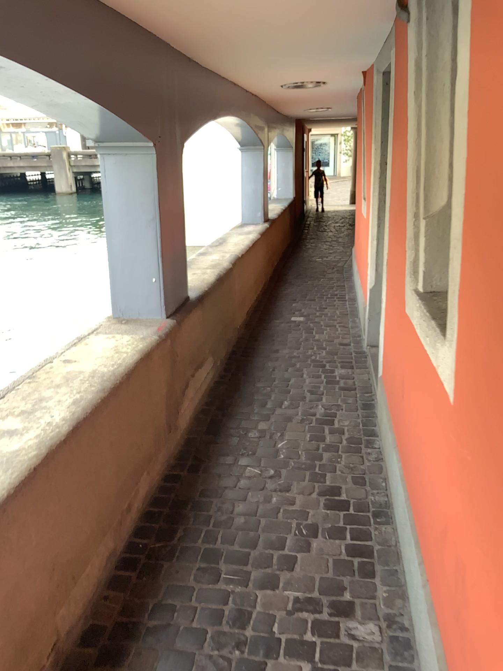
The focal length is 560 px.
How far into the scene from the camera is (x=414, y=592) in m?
1.77

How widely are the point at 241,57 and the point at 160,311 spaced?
1522mm

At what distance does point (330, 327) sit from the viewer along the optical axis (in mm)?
4703

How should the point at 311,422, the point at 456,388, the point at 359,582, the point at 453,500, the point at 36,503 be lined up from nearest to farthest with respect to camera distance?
the point at 456,388
the point at 453,500
the point at 36,503
the point at 359,582
the point at 311,422

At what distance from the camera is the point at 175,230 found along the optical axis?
3.07 meters

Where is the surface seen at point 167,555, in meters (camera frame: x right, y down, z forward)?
(-0.32, 0.87, 2.14)

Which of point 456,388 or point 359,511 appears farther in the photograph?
point 359,511

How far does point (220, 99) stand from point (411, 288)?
2571 mm

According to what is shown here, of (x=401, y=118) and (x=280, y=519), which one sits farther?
(x=401, y=118)

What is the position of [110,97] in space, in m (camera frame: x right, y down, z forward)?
(-0.53, -0.88, 2.13)

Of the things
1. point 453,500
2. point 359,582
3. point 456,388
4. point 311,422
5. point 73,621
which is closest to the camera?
point 456,388

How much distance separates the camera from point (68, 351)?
2439mm

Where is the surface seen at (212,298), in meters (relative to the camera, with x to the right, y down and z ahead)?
(-0.26, -0.20, 3.76)

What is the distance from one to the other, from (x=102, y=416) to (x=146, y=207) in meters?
1.20

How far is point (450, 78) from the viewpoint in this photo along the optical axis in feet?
5.32

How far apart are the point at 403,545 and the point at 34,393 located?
1.45 meters

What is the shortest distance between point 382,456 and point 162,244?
1537mm

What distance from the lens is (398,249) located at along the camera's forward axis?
8.85 feet

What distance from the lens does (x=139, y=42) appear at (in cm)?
238

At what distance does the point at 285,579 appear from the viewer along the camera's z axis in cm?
201

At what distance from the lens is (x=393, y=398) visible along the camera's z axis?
254 cm

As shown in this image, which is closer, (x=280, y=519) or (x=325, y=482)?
(x=280, y=519)

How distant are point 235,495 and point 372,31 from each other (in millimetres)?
2302
